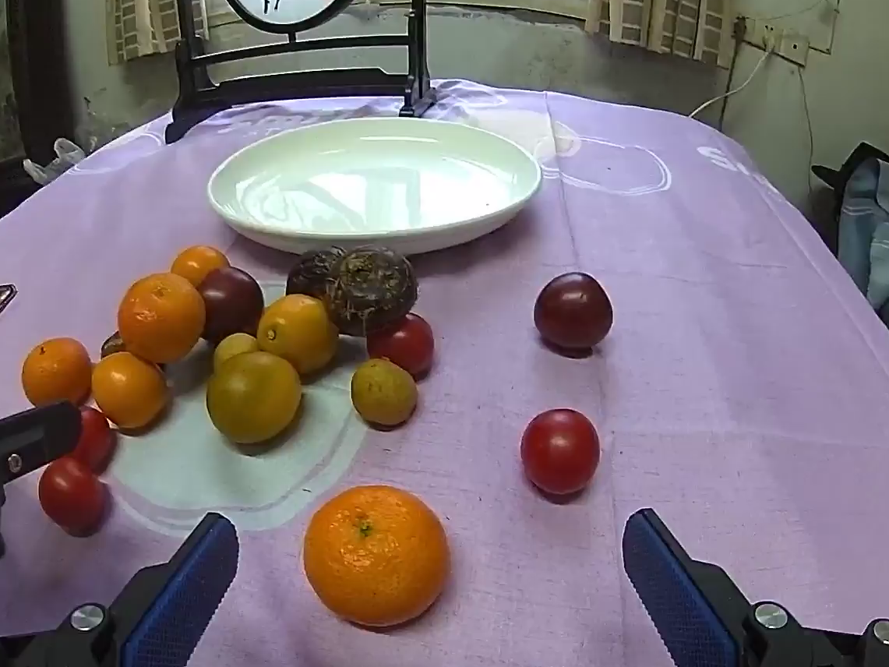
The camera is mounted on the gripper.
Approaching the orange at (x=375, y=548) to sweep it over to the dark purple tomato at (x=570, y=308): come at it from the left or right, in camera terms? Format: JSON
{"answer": "left"}
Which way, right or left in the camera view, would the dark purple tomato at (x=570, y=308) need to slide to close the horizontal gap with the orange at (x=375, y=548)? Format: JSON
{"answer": "left"}
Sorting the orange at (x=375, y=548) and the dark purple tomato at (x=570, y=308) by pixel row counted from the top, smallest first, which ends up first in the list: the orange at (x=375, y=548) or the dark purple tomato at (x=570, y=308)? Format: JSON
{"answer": "the dark purple tomato"}
